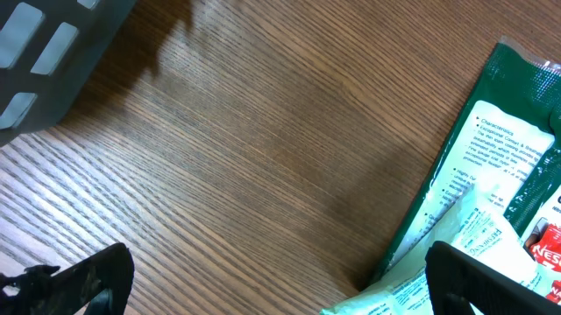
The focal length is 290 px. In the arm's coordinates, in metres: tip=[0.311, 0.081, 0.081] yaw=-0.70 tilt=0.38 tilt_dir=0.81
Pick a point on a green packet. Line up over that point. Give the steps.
Green packet: at (501, 148)
Where the gripper would land: (276, 198)
Gap right in the picture ≈ 0.139 m
Gap up in the picture ≈ 0.035 m
Picture right, in the arm's axes = (cos(yaw), sin(yaw)) = (cos(-0.70), sin(-0.70)) = (0.765, -0.644)
Picture up, in the arm's axes = (-sin(yaw), cos(yaw)) = (0.644, 0.765)
Move = gap right · picture right + gap up · picture up = 0.139 · (0.765, -0.644) + 0.035 · (0.644, 0.765) = (0.129, -0.063) m
Target = tip + move = (0.311, 0.081) + (0.129, -0.063) = (0.440, 0.018) m
Distance to move = √(0.129² + (-0.063)²) = 0.144 m
Lined up to begin with (within 0.02 m)? 0.144 ≥ 0.02, so no
